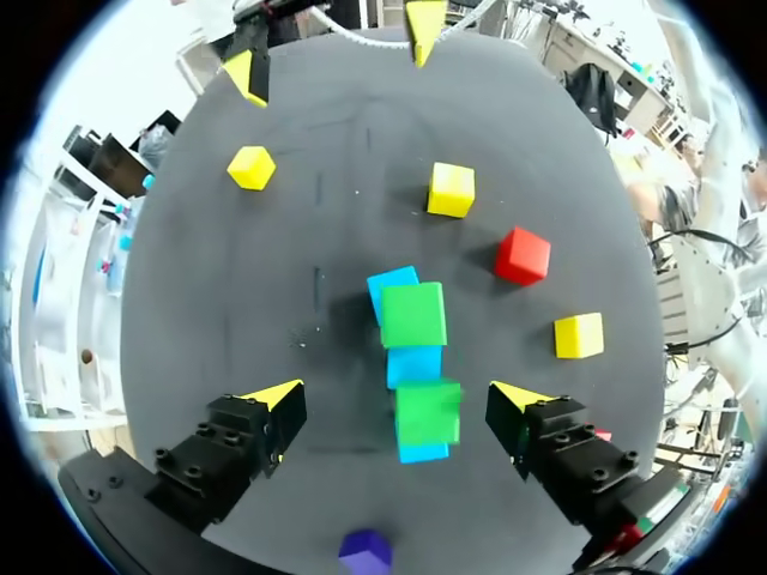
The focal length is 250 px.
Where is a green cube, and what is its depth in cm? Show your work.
Pixel: (411, 308)
Edges: (381, 316), (444, 313)
Size in pixels = √((444 − 381)² + (316 − 313)²) = 63 px
True size ≈ 2.9 cm
Depth = focal length × true size / size in pixels = 250 × 2.9 / 63 = 11.5 cm
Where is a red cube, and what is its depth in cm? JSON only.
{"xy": [523, 252], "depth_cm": 15.5}
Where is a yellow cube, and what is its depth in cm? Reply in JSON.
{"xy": [451, 191], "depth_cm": 16.5}
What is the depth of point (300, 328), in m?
0.17
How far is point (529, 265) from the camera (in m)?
0.15
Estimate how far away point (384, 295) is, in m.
0.12
